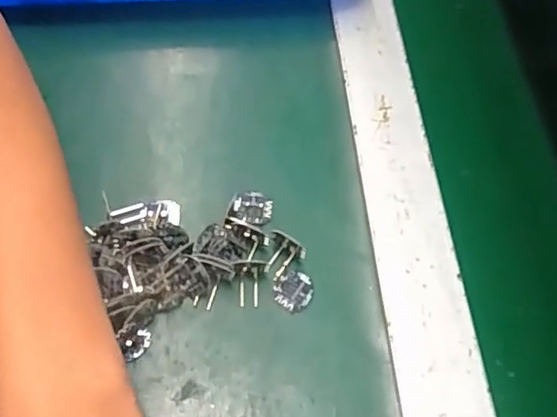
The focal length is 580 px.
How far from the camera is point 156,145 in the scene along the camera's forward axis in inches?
15.09

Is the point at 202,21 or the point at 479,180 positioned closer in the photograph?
the point at 479,180

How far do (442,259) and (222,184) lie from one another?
0.469 feet

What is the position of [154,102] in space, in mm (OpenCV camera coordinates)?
(-86, -73, 401)

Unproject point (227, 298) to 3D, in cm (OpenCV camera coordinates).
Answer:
(-2.9, 5.2, 33.5)

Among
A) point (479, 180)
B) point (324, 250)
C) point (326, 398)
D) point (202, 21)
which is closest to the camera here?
point (326, 398)

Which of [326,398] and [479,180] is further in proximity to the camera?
[479,180]

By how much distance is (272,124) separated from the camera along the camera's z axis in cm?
39.5

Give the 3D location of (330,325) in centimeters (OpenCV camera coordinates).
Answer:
(3.0, 6.6, 33.2)

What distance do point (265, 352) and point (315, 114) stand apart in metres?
0.168

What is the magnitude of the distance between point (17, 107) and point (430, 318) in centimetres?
24.8

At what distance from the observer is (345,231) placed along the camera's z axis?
1.183ft

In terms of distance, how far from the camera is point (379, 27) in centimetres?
45.8

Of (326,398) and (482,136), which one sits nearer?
(326,398)

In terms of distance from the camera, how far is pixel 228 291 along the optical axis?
1.102ft

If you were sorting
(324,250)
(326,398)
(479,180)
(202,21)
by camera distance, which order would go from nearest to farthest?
(326,398), (324,250), (479,180), (202,21)

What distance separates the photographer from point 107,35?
0.434 metres

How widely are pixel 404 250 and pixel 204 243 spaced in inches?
4.78

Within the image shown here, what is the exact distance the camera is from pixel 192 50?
1.427 feet

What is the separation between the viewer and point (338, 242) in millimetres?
356

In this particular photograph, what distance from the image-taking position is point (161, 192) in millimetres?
364

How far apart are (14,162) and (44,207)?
0.024 metres

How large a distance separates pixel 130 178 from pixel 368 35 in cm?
21.8
